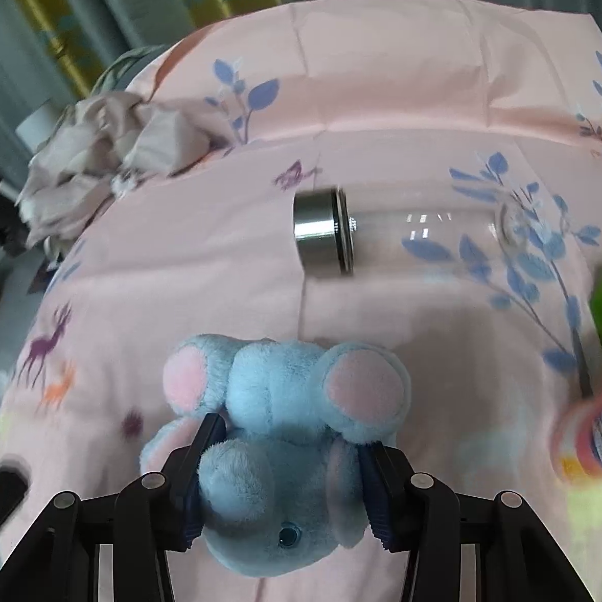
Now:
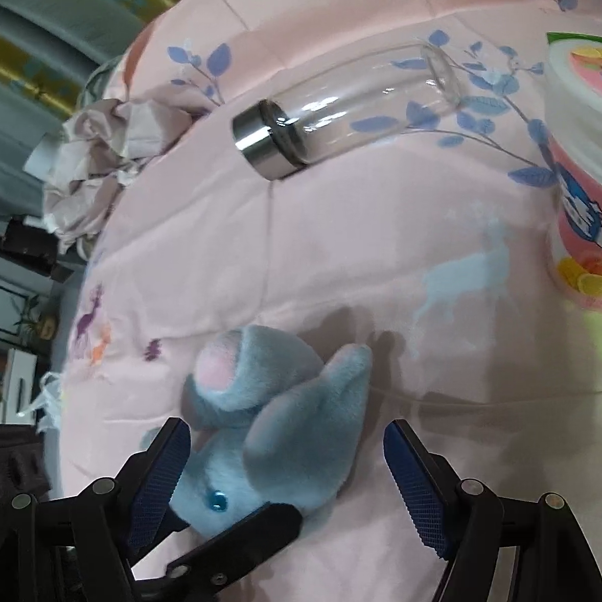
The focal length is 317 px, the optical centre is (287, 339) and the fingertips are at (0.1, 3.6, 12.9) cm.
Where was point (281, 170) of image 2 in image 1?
[324, 271]
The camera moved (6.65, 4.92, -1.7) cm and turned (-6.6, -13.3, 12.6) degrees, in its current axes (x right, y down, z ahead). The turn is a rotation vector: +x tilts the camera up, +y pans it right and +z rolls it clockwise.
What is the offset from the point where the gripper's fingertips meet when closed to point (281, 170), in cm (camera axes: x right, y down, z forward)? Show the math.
Same point in image 1: (324, 271)
Lens distortion: significant, but it mostly cancels in the depth
Corrected for the turn = (324, 271) rotated by (6.6, 13.3, -12.6) degrees = (382, 212)
Parallax in x = 382 - 281 = 101 px
Pixels from centre = 382 - 287 = 95 px
Depth = (focal length · move right - pixels from centre · move ahead) / parallax = (317 · 6.65 - 95 · (-1.7)) / 101 = (2108.05 - (-161.5)) / 101 = 2269.55 / 101 = 22.5 cm
Right of the camera ≈ -0.5 cm
Down from the camera ≈ -13.4 cm
Offset = (right, down, depth) - fingertips = (-0.5, -13.4, 22.5) - (0.1, 3.6, 12.9) = (-0.6, -17.0, 9.6) cm
Would the fingertips close on that exact spot? no
